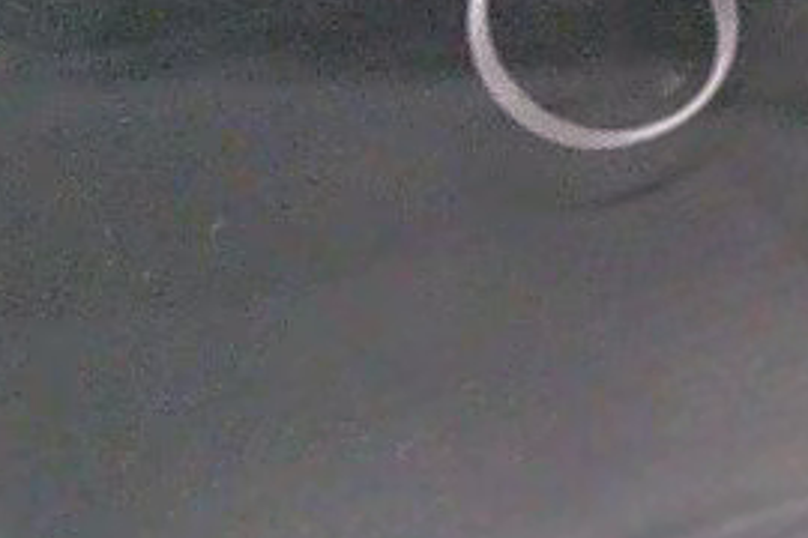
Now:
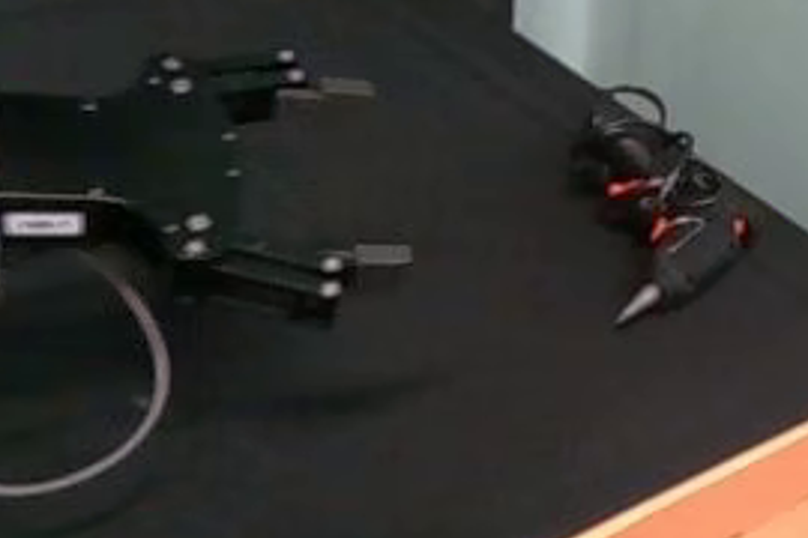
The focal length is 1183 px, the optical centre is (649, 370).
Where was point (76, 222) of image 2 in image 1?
out of view
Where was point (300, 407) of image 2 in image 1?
out of view
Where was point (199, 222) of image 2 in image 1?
out of view
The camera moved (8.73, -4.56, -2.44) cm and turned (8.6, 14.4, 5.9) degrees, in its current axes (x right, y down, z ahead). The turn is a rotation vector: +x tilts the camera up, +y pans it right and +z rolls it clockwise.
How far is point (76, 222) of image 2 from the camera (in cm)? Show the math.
In image 1: out of view, so can't triangulate
Estimated depth ≈ 35.9 cm
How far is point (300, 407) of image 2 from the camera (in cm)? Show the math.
In image 1: out of view, so can't triangulate
Estimated depth ≈ 46.6 cm
